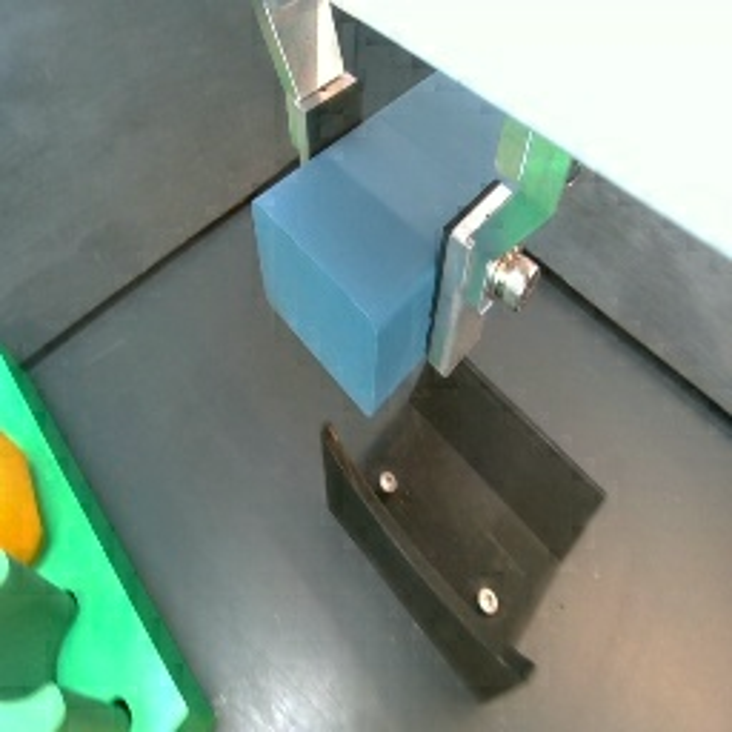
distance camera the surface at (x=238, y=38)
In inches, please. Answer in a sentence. The distance from the camera to the surface at (x=238, y=38) comes out to 15 inches.
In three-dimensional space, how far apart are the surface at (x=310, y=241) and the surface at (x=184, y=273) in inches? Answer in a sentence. A string stretched from the surface at (x=310, y=241) to the surface at (x=184, y=273) would measure 11 inches.
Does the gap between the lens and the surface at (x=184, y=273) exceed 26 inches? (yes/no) No.
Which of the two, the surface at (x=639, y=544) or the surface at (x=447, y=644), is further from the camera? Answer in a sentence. In terms of distance to the camera, between the surface at (x=639, y=544) and the surface at (x=447, y=644) the larger belongs to the surface at (x=639, y=544).
